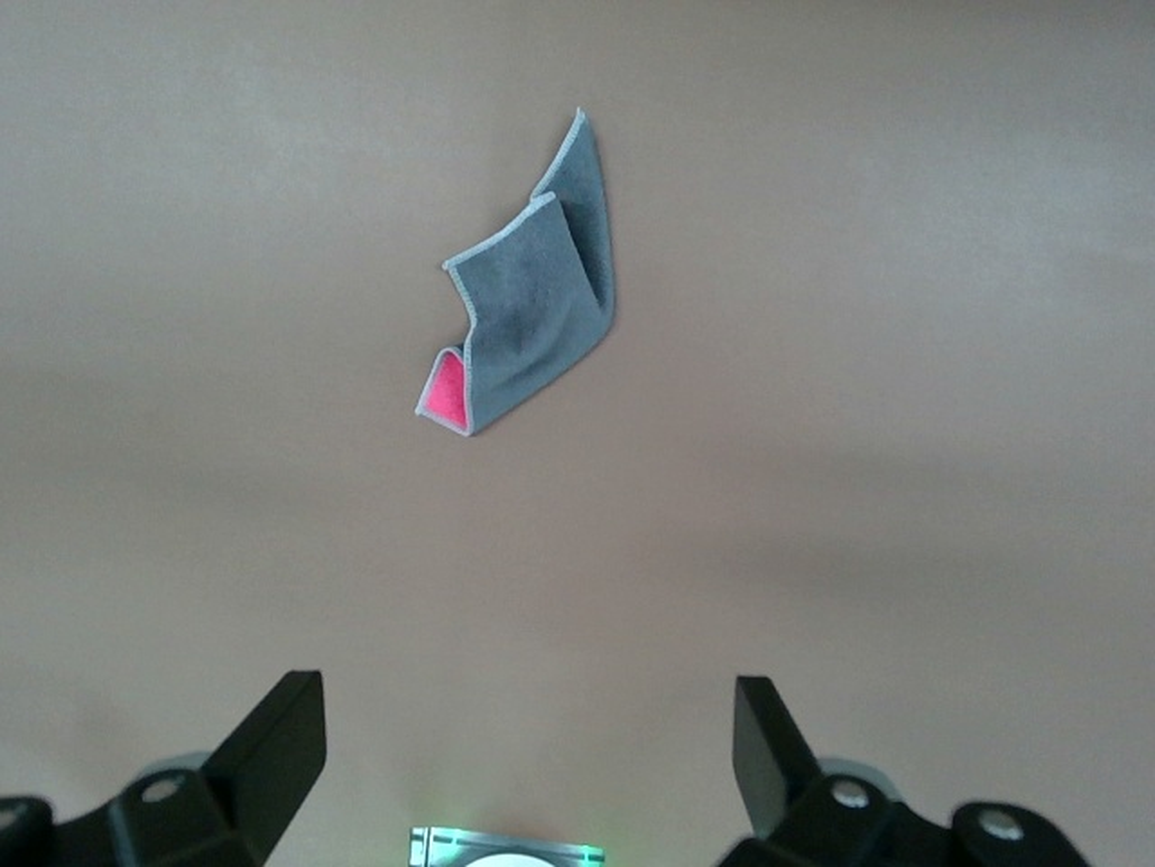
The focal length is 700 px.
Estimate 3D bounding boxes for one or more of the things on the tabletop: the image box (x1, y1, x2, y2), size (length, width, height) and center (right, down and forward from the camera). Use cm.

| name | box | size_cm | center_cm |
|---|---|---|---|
| blue-gray cloth | [417, 110, 615, 435] | [25.4, 12.8, 3.9] | [-4.0, -10.5, 55.0] |

